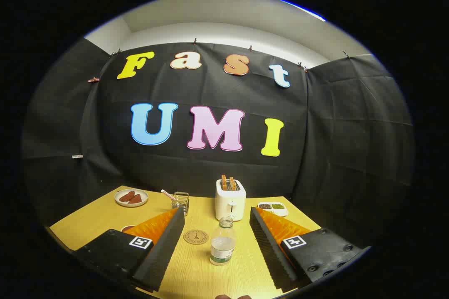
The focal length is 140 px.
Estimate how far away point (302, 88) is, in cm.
84.9
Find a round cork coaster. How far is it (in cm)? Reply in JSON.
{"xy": [195, 236], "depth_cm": 39.5}
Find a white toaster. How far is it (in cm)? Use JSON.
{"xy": [230, 198], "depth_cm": 50.1}
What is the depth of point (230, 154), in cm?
83.2
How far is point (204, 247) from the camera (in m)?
0.341
